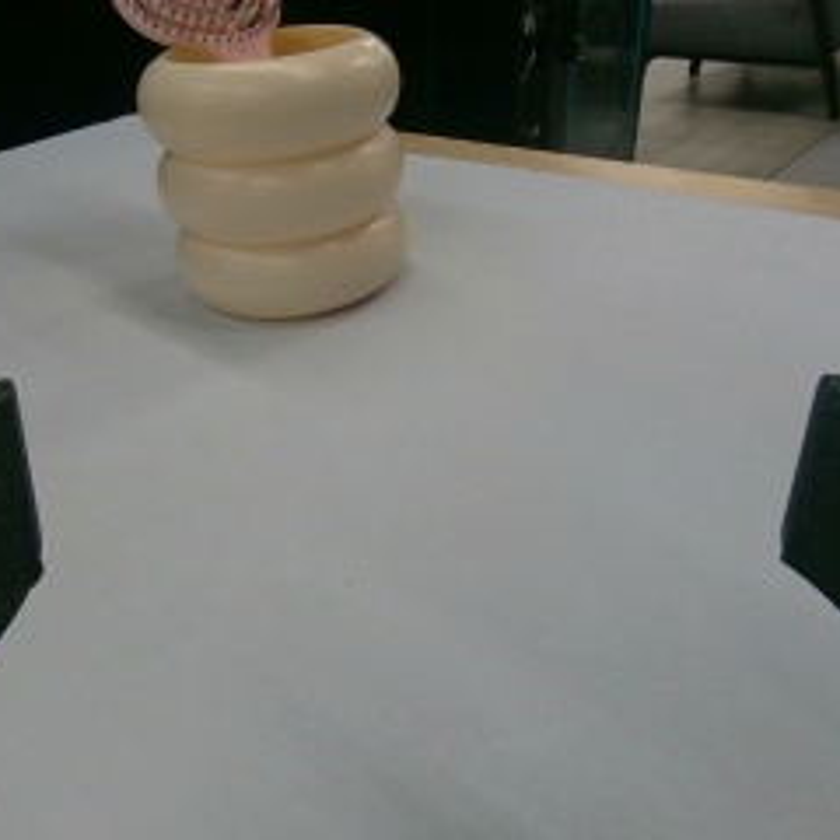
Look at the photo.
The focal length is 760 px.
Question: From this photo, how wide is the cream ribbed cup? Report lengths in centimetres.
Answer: about 9.5 cm

